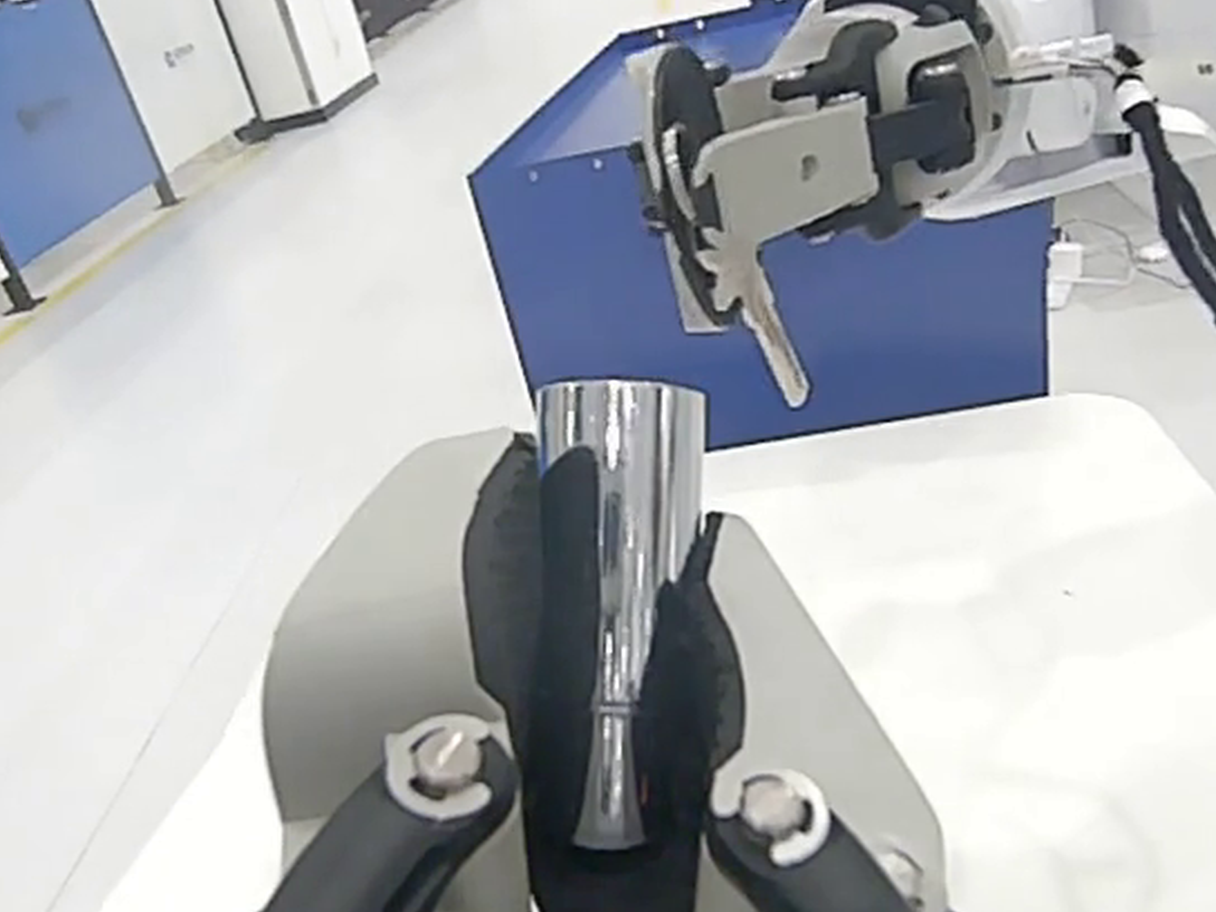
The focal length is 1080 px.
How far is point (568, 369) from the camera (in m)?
0.862
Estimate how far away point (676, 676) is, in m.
0.112
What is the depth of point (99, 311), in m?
3.943
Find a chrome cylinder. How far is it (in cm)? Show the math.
Location: (640, 432)
Opposite edges: (621, 381), (621, 848)
Size in pixels = 848 - 381 = 467 px
Actual size: about 4.9 cm
Distance = focal length * actual size / size in pixels = 1080 * 4.9 / 467 = 11.3 cm
